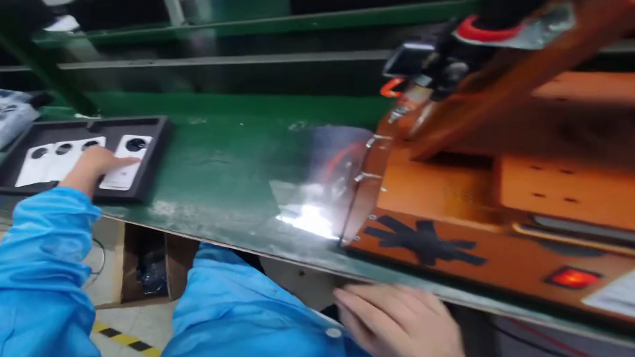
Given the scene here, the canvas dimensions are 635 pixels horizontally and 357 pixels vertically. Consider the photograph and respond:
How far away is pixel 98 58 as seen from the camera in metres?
0.921

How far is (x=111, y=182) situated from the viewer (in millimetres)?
337

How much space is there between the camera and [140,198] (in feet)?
1.095

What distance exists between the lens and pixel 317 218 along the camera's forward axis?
540 mm

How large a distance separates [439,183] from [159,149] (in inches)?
18.62

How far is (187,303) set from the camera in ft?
1.316

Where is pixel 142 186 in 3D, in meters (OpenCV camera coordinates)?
(-0.319, 0.016, 0.342)

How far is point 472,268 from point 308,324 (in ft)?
0.756

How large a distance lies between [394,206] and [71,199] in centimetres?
42.6

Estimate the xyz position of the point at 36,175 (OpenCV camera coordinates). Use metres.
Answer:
(-0.633, -0.021, 0.305)

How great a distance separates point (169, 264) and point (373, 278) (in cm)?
53.9

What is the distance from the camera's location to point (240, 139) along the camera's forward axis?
0.481m

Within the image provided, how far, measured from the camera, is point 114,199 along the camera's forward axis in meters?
0.311

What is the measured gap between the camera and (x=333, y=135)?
1.761ft

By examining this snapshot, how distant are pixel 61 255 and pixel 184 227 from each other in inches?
7.65

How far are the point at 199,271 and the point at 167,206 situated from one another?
24.0 cm

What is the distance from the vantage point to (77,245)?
196mm

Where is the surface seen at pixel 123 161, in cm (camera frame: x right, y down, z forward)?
(-36.8, -5.4, 34.2)
